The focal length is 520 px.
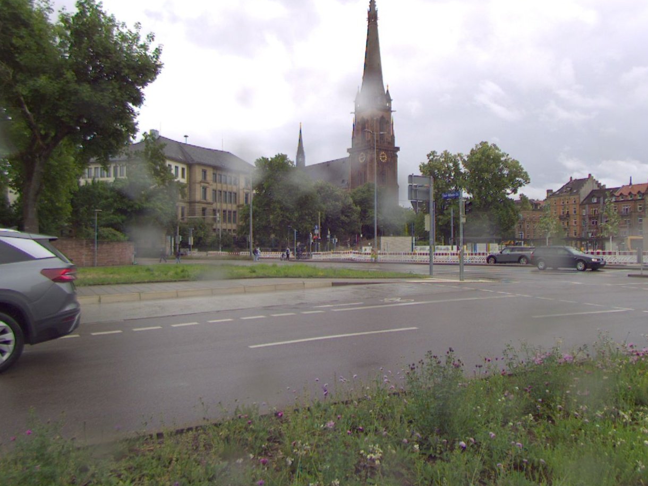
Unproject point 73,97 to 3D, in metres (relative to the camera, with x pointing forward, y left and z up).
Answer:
(17.61, 8.54, 4.74)

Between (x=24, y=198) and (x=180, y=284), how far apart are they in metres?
8.81

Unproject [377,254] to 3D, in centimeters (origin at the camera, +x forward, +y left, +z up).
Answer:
(5862, -598, -120)

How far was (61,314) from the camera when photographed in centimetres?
614

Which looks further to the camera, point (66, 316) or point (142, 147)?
point (142, 147)

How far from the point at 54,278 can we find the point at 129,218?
53.6 m

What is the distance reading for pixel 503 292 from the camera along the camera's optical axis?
45.6 feet

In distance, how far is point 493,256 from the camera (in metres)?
41.7

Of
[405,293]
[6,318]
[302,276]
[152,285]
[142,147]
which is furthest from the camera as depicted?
[142,147]

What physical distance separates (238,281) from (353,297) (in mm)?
4223

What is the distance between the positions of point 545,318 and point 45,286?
786cm

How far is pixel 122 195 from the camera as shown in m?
56.7

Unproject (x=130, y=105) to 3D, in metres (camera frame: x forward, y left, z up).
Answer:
(18.64, 6.97, 4.76)

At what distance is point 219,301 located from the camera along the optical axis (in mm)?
12695

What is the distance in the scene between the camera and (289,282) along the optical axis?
643 inches

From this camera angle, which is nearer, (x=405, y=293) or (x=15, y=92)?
(x=405, y=293)

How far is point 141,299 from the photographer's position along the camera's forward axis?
13939 millimetres

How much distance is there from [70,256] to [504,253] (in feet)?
127

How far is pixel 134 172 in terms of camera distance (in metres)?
56.5

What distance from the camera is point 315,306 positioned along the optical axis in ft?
37.1

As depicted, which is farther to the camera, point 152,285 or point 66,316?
point 152,285

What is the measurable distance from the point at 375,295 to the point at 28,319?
8.74 meters

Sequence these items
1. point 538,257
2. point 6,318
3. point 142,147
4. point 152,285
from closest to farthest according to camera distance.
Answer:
point 6,318, point 152,285, point 538,257, point 142,147
